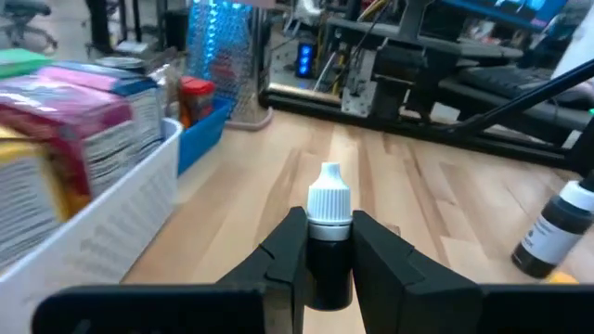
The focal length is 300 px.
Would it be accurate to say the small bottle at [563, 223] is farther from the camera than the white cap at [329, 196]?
Yes
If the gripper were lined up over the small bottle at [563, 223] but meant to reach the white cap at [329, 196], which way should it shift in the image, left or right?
Left
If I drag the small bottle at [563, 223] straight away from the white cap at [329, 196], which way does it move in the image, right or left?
Right
